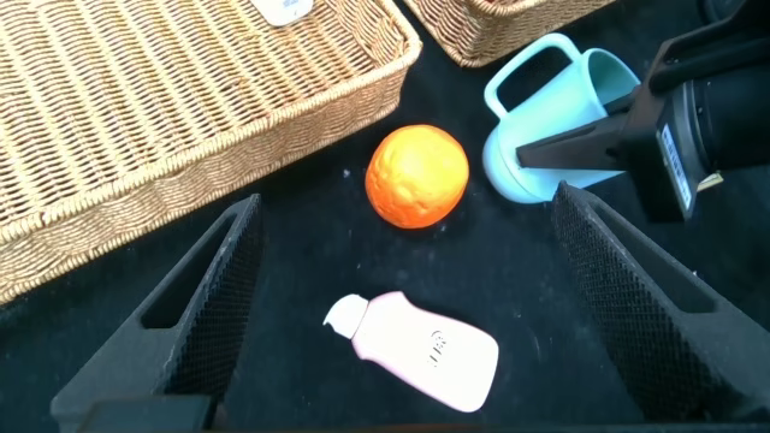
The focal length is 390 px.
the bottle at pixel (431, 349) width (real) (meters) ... 0.046
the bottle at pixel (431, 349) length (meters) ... 0.114
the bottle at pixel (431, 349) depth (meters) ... 0.252
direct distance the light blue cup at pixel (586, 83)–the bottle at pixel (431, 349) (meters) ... 0.188
